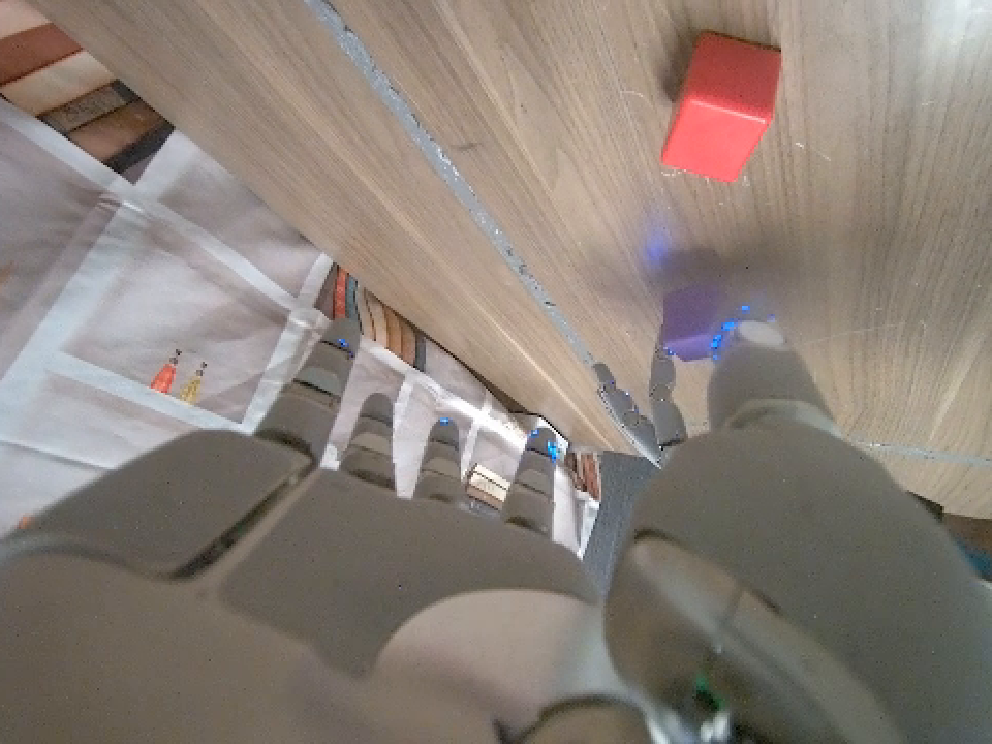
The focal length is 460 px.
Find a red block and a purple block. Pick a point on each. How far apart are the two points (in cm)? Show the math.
Red block: at (730, 94), depth ~ 21.1 cm
Purple block: at (693, 306), depth ~ 35.1 cm
Difference across the image ~ 7.7 cm
Depth difference = 35.1 - 21.1 = 14.0 cm
Total distance = sqrt(difference across the image**2 + depth difference**2) = sqrt(7.7**2 + 14.0**2) = 16.0 cm
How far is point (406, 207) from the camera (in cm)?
42.9
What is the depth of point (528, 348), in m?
0.620
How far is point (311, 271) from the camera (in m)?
0.561
